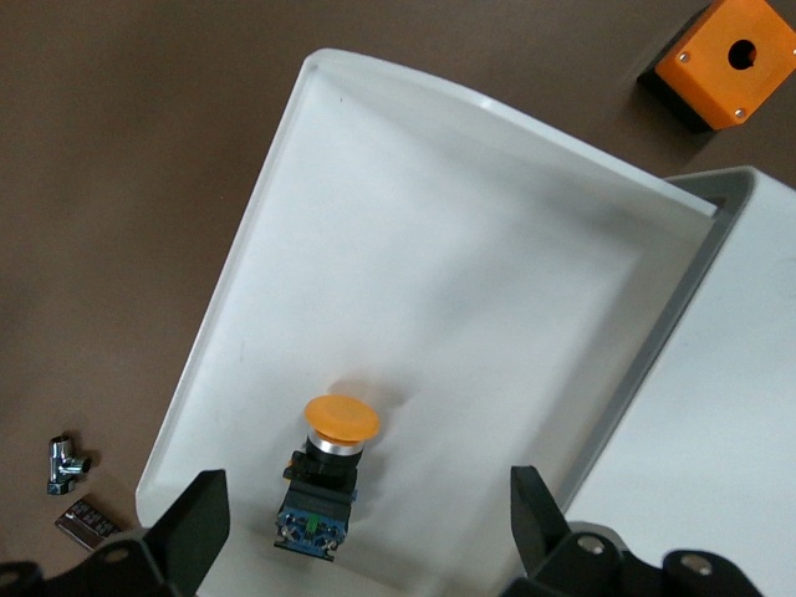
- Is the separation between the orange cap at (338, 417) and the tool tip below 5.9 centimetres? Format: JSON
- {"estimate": false}
